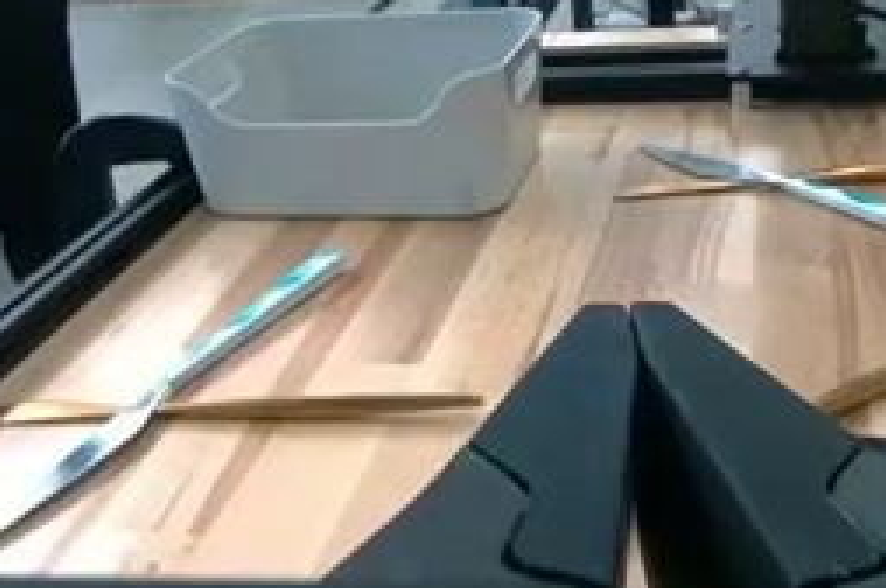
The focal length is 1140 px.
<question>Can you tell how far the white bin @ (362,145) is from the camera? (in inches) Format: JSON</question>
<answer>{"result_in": 23.7}</answer>
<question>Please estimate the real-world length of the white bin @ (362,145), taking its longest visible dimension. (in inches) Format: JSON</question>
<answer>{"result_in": 7.8}</answer>
